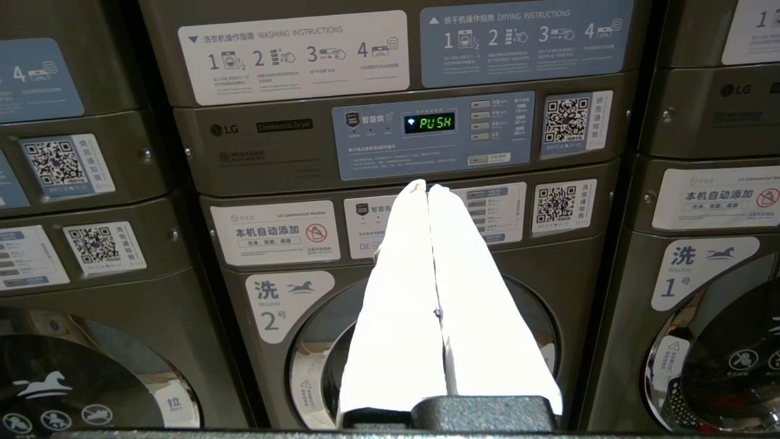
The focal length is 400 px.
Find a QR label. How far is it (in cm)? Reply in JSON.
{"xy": [104, 244], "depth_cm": 62.3}
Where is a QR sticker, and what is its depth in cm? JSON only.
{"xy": [567, 110], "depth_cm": 57.4}
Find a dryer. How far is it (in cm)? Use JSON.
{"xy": [296, 241], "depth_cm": 63.0}
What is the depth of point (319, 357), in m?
0.75
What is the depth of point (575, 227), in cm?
66.7
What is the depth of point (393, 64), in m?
0.52
